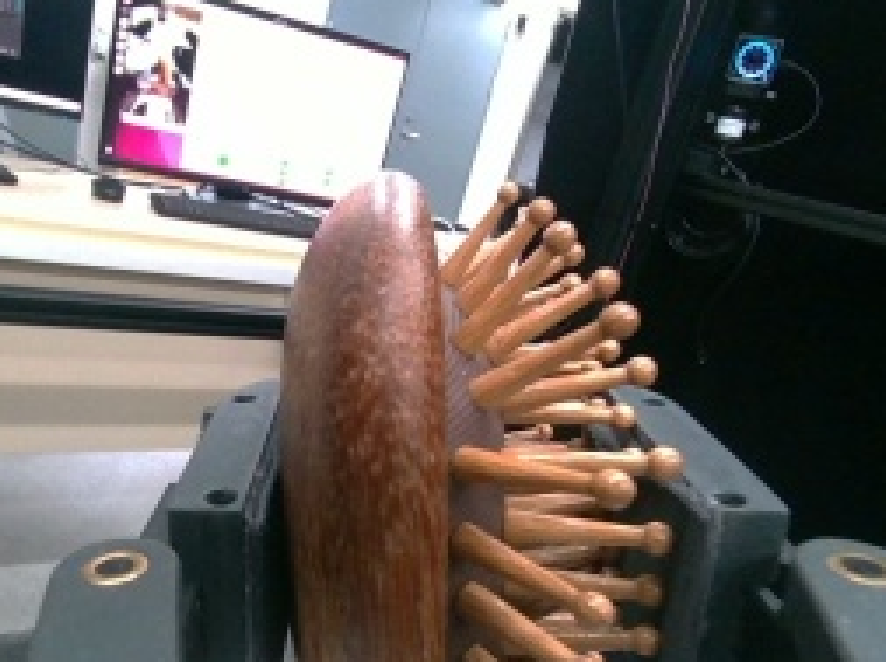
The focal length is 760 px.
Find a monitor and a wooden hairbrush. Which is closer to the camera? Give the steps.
Monitor: at (253, 96), depth: about 157.4 cm
Wooden hairbrush: at (418, 460), depth: about 7.5 cm
Depths: 7.5 < 157.4
Closer: wooden hairbrush
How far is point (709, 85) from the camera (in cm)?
123.5
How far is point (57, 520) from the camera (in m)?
1.726
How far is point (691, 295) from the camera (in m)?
1.383
